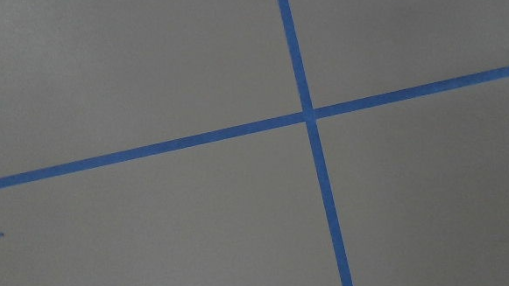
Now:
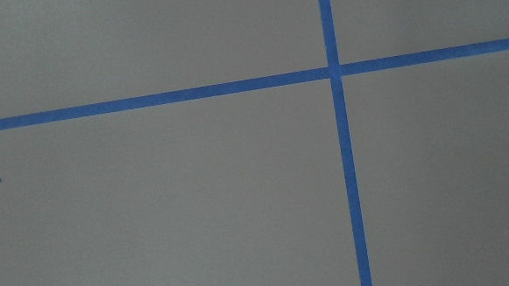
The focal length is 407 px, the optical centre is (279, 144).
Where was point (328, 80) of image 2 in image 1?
[303, 124]
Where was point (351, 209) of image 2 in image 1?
[334, 243]
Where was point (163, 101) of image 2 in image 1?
[152, 153]
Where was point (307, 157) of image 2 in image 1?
[288, 197]
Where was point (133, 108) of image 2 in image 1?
[124, 161]
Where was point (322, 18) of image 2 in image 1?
[295, 68]
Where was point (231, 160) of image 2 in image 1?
[218, 203]
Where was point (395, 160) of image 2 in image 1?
[371, 194]
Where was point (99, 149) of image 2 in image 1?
[94, 200]
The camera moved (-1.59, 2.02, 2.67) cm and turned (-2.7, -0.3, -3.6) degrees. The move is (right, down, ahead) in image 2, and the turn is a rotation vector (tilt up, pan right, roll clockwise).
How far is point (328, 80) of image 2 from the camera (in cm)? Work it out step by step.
Same point in image 1: (303, 124)
Lens distortion: small
With the camera's turn undone = (303, 124) rotated by (2.7, 0.3, 3.6) degrees = (307, 106)
Disparity in y = 106 - 80 = 26 px
Pixels from centre = 106 - 144 = -38 px
Depth = (focal length * move down - pixels from centre * move ahead) / disparity = (407 * 2.02 - (-38) * 2.67) / 26 = (822.14 - (-101.46)) / 26 = 923.6 / 26 = 35.5 cm
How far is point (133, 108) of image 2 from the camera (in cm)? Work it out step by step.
Same point in image 1: (124, 161)
Lens distortion: small
With the camera's turn undone = (124, 161) rotated by (2.7, 0.3, 3.6) degrees = (126, 132)
Disparity in y = 132 - 108 = 24 px
Pixels from centre = 132 - 144 = -12 px
Depth = (focal length * move down - pixels from centre * move ahead) / disparity = (407 * 2.02 - (-12) * 2.67) / 24 = (822.14 - (-32.04)) / 24 = 854.18 / 24 = 35.6 cm
